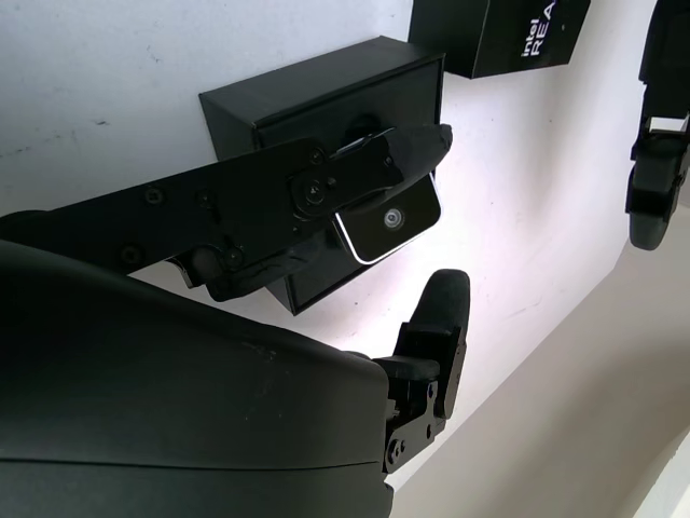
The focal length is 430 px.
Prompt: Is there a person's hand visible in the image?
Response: No, there is no person's hand in view.

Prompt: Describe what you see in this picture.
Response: Black robotic gripper parts reach in from the left and right over a white surface. Beneath the longest finger is a black box, along with a small dark device that has a pale rim and a round lens. Another black box with white lettering sits near the top edge.

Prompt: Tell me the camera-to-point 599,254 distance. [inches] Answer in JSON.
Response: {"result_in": 28}

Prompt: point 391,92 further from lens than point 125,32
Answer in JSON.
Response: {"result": true}

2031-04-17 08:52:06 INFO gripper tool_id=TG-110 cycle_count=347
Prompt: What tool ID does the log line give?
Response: TG-110

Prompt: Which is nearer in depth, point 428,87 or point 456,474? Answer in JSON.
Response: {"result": "point 428,87"}

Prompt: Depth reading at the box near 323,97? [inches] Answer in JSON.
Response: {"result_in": 5}

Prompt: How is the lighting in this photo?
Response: It is uneven, with bright, washed-out white areas and very dark black objects.

